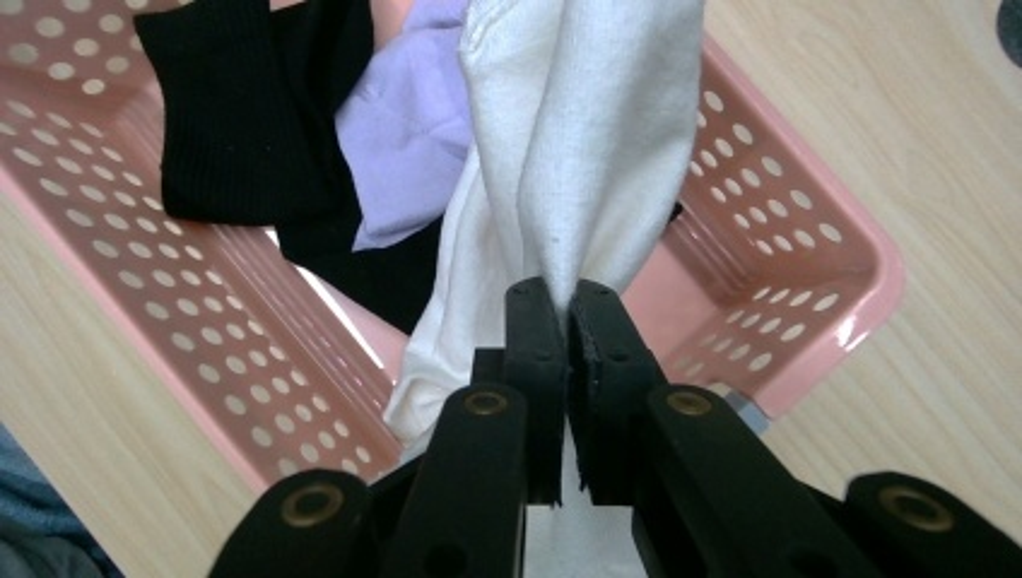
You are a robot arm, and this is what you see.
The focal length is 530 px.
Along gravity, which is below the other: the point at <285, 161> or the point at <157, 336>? point at <285, 161>
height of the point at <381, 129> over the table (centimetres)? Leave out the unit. 1.8
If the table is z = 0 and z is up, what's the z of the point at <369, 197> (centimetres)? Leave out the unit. 1.7
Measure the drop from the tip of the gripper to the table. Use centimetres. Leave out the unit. 13.9
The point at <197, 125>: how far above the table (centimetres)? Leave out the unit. 2.3
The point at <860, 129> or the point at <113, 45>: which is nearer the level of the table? point at <860, 129>
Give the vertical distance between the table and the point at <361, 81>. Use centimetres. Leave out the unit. 1.9
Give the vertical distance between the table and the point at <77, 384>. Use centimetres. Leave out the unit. 0.0
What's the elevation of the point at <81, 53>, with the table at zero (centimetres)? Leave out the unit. 3.8
